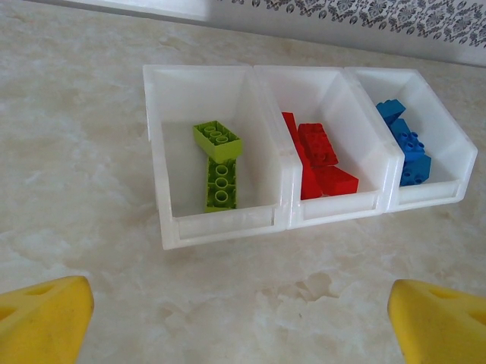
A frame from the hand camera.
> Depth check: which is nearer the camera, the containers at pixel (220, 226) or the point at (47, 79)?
The containers at pixel (220, 226)
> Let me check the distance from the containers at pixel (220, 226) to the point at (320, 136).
0.191 meters
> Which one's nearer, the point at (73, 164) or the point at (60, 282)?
The point at (60, 282)
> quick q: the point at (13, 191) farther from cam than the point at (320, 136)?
No
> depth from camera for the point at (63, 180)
0.306 meters
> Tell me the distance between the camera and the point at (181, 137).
0.362 meters
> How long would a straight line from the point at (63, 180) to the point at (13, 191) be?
0.045 meters
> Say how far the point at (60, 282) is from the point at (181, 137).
0.290 meters
